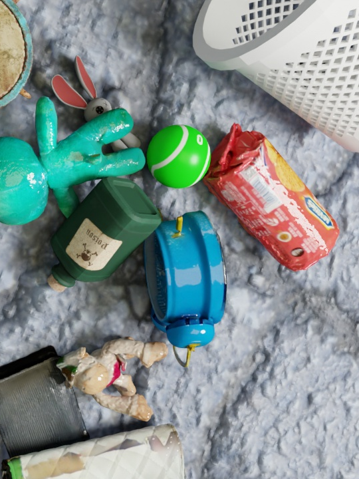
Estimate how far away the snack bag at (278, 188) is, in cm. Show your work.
Endpoints: (220, 141), (324, 257)
True span ~ 16.8 cm
Apparent span = sqrt((324 - 220)**2 + (257 - 141)**2) = 156 px
Focal length ~ 610 px
Depth = focal length * true span / apparent span = 610 * 16.8 / 156 = 65.7 cm
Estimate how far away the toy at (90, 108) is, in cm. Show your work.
Endpoints: (75, 57), (140, 147)
True span ~ 11.2 cm
Apparent span = sqrt((140 - 75)**2 + (147 - 57)**2) = 111 px
Depth = focal length * true span / apparent span = 610 * 11.2 / 111 = 61.5 cm
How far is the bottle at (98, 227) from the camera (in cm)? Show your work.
Endpoints: (142, 190), (49, 285)
True span ~ 13.2 cm
Apparent span = sqrt((142 - 49)**2 + (285 - 190)**2) = 133 px
Depth = focal length * true span / apparent span = 610 * 13.2 / 133 = 60.5 cm
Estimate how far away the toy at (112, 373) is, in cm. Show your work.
Endpoints: (63, 356), (166, 356)
True span ~ 10.6 cm
Apparent span = 166 - 63 = 103 px
Depth = focal length * true span / apparent span = 610 * 10.6 / 103 = 62.8 cm
